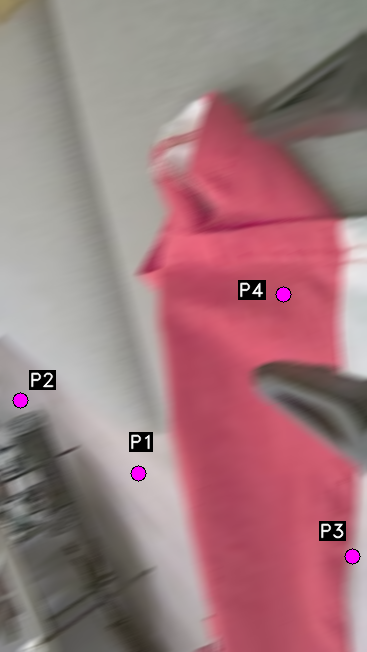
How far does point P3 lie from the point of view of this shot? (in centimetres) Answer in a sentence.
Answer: That's 21.8 centimeters.
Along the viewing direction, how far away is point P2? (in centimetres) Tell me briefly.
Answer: About 337.6 centimeters from the camera.
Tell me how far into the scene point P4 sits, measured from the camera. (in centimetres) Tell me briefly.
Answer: Somewhere near 21.8 centimeters.
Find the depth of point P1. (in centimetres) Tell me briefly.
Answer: About 190.8 centimeters.
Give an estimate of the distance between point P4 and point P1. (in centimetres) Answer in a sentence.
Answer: That's roughly 177.1 centimeters.
